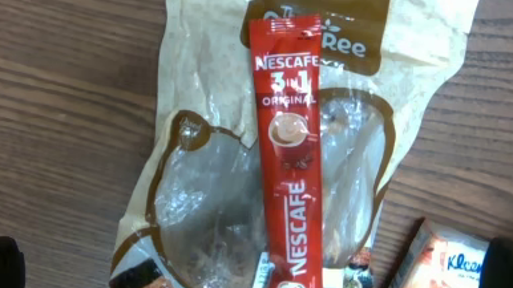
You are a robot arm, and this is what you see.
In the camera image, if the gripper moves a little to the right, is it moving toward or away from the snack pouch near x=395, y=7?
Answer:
toward
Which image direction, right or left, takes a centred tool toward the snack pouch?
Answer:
right
